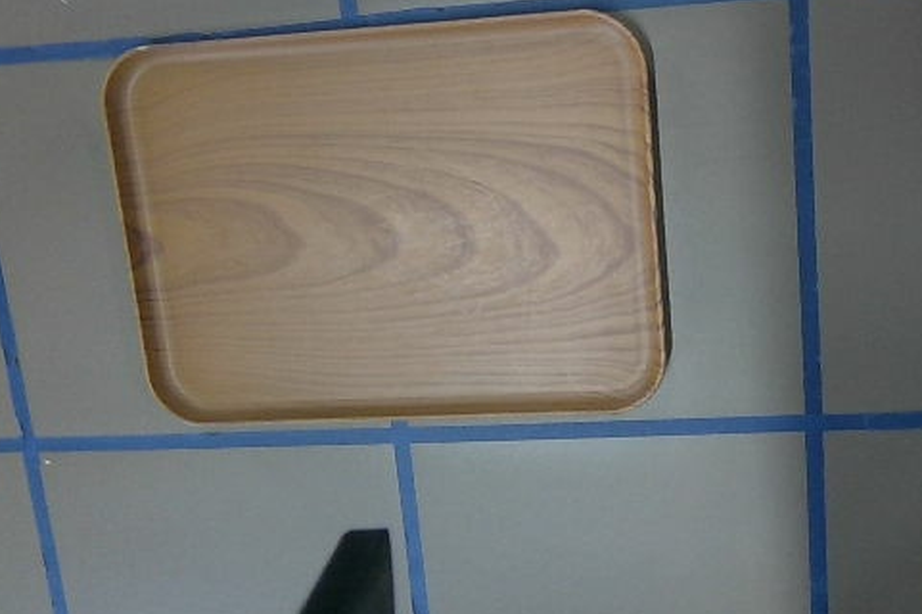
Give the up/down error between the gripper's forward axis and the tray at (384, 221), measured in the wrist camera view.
2.3 cm up
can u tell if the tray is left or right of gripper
Left
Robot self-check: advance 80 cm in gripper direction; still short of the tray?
No
